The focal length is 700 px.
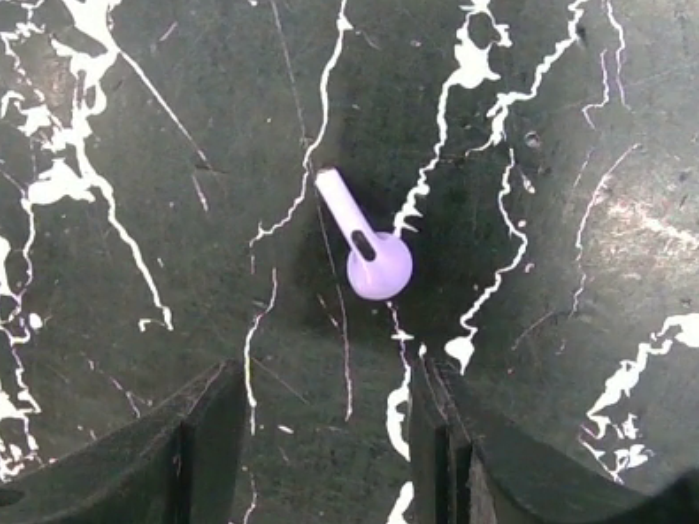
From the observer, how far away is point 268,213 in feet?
0.571

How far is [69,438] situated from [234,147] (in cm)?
11.4

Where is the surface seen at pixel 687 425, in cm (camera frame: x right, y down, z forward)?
(8.5, 4.1, 17.0)

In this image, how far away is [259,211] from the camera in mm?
174

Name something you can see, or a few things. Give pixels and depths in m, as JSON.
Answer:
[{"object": "lavender earbud", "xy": [372, 261], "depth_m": 0.158}, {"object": "desk", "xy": [682, 75], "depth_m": 0.141}]

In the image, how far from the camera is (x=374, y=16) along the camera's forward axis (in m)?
0.151

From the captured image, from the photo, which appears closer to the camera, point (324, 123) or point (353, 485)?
point (324, 123)

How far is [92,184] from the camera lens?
0.597 ft

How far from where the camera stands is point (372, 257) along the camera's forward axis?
0.516 ft

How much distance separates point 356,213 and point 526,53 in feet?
0.163

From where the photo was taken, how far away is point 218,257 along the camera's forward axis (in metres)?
0.182

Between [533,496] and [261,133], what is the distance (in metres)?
0.117

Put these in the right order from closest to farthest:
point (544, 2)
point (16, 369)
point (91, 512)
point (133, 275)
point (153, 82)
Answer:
point (91, 512), point (544, 2), point (153, 82), point (133, 275), point (16, 369)

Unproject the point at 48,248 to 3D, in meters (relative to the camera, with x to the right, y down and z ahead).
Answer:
(-0.083, -0.004, 0.193)

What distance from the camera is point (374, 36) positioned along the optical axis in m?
0.152

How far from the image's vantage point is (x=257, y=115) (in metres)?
0.165

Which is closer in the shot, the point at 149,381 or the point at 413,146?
the point at 413,146

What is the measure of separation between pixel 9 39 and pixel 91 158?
3.3cm
